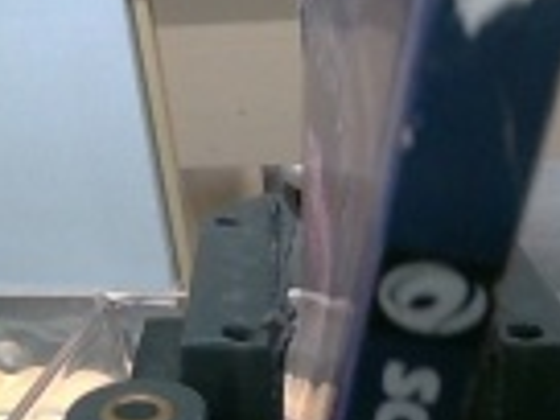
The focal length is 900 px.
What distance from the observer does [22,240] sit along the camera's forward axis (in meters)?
1.711

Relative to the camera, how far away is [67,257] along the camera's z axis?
1715mm

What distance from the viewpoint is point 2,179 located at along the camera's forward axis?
1.665 metres

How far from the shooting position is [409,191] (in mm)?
52

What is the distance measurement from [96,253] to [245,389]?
65.39 inches

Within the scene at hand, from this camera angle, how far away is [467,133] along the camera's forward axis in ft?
0.165

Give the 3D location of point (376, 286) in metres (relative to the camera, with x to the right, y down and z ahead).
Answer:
(0.006, 0.005, 0.054)

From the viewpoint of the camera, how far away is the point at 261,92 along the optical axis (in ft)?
5.000

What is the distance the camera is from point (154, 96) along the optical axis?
5.110 feet

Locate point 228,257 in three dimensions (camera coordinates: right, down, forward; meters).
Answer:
(-0.006, 0.005, 0.096)

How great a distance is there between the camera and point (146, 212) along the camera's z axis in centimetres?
165.0

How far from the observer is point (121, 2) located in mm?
1496

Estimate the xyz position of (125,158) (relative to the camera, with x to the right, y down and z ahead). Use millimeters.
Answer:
(-279, -92, 1612)
